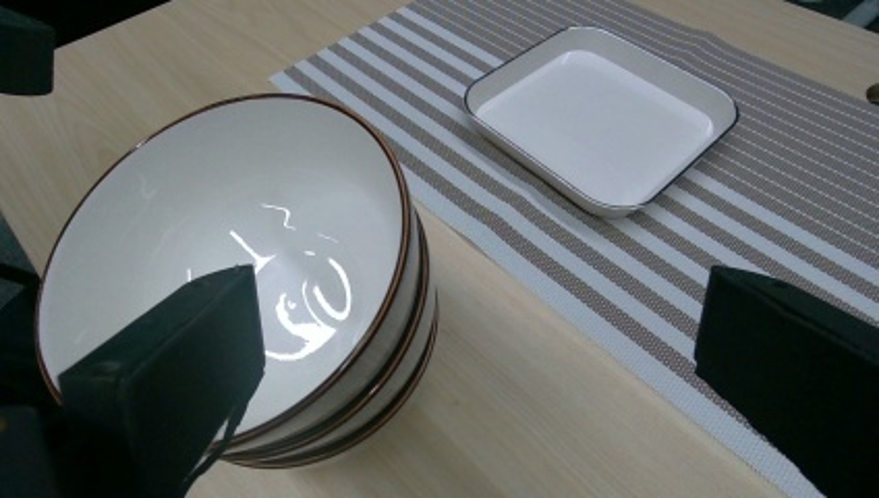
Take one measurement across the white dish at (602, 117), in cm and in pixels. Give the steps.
True size ≈ 14.8 cm
Opposite edges: (521, 54), (682, 171)
Apparent size = √((682 - 521)² + (171 - 54)²) = 199 px
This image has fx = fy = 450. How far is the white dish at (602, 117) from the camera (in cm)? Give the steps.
Distance from the camera = focal length · true size / apparent size = 450 · 14.8 / 199 = 33.5 cm
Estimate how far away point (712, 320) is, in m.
0.083
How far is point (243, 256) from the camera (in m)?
0.185
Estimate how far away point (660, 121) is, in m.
0.327
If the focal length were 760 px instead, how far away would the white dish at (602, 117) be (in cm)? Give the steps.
Distance from the camera = focal length · true size / apparent size = 760 · 14.8 / 199 = 56.5 cm
